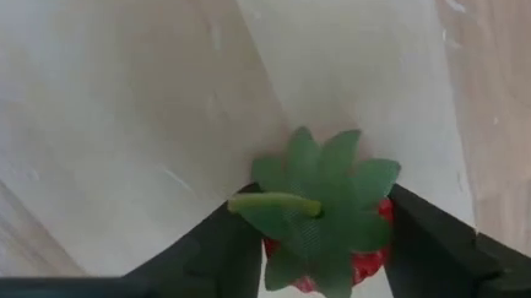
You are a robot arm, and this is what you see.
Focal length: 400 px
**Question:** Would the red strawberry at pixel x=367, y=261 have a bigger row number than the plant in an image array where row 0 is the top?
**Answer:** Yes

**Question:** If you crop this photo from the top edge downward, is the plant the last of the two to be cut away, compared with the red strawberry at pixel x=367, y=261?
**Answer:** No

